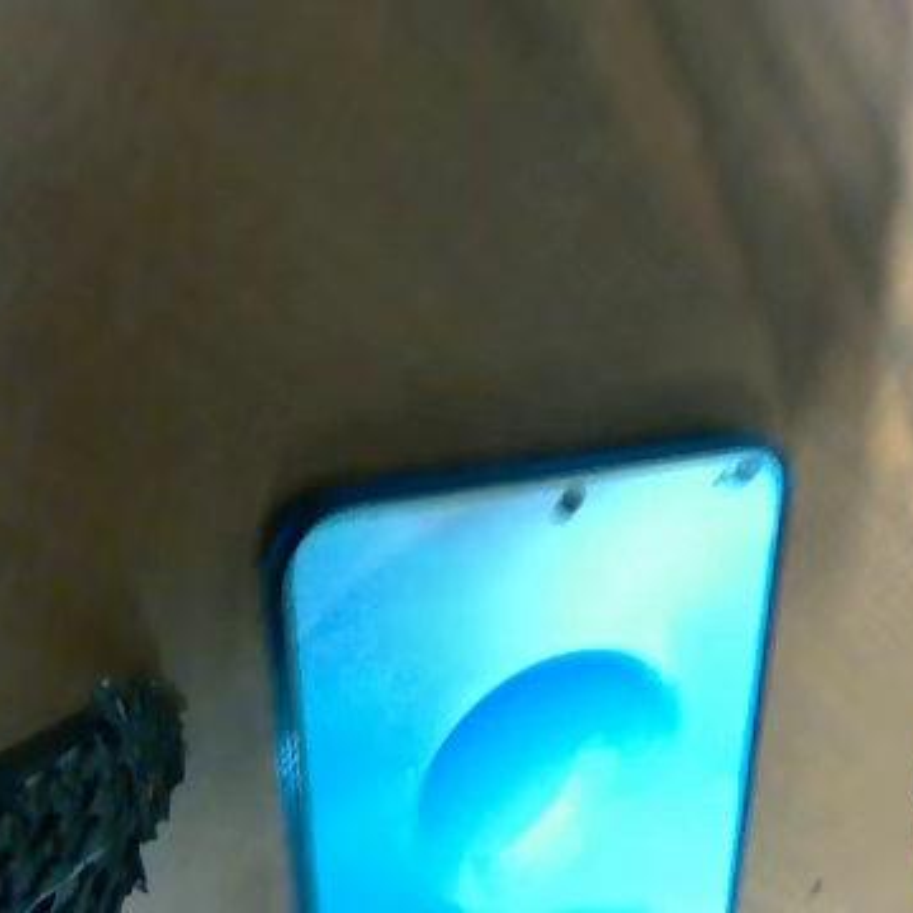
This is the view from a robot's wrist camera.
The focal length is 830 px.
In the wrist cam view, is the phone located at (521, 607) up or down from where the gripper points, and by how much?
Roughly 0.009 m up.

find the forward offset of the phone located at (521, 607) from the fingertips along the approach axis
Looks like 0.015 m.

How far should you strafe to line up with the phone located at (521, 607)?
0.002 m to the left.

